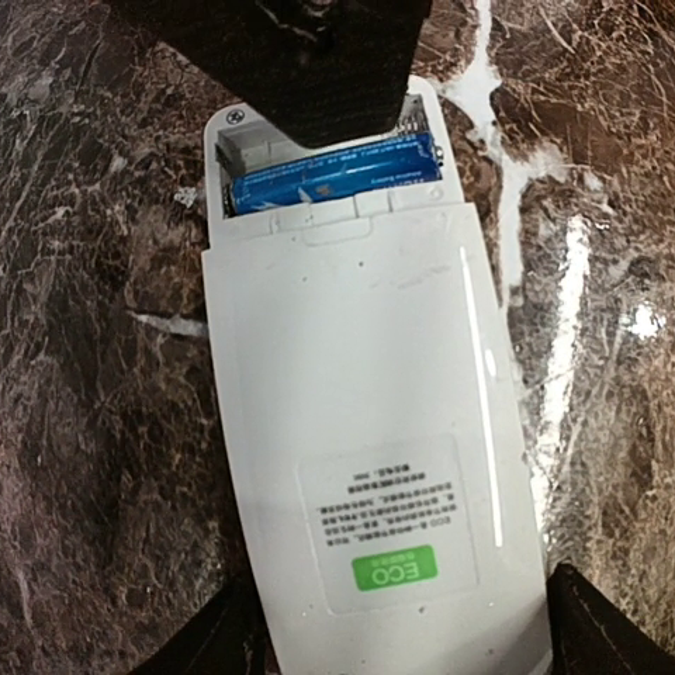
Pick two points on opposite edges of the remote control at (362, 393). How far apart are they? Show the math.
Physical size ≈ 5.4 cm
Opposite edges: (220, 416), (512, 370)
Apparent size = √((512 − 220)² + (416 − 370)²) = 296 px
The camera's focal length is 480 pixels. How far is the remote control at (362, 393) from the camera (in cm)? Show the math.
Depth = focal length × physical size ÷ apparent size = 480 × 5.4 ÷ 296 = 8.8 cm
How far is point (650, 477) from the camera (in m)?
0.10
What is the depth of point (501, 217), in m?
0.11
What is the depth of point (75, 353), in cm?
10.1
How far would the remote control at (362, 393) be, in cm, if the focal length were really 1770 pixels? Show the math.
Depth = focal length × physical size ÷ apparent size = 1770 × 5.4 ÷ 296 = 32.3 cm
